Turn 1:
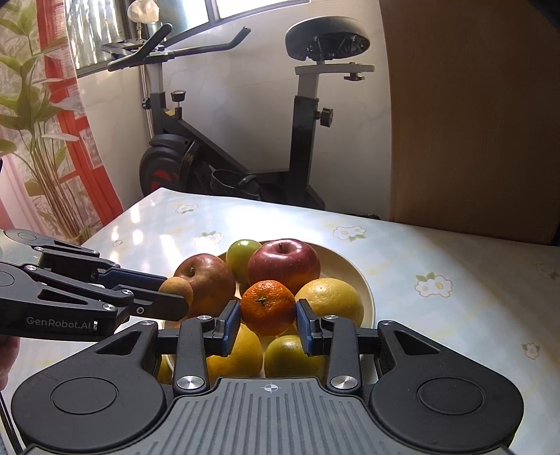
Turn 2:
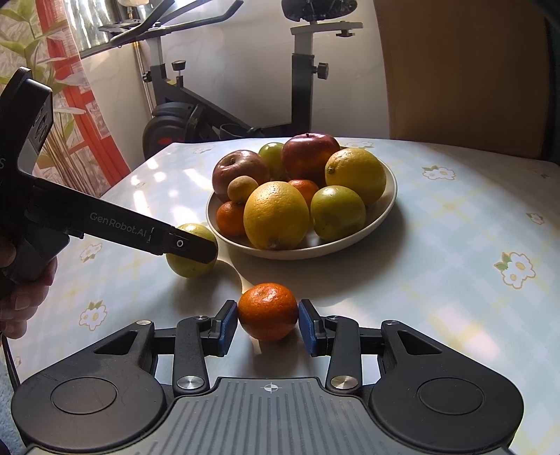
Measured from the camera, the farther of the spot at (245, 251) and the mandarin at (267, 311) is the spot at (245, 251).
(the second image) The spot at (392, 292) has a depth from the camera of 177 millimeters.
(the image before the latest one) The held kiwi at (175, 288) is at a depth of 178 millimeters.
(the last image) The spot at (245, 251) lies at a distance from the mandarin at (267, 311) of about 98 millimeters.
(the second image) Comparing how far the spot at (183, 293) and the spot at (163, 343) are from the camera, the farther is the spot at (183, 293).
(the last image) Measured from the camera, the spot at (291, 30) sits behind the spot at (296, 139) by 305 millimeters.
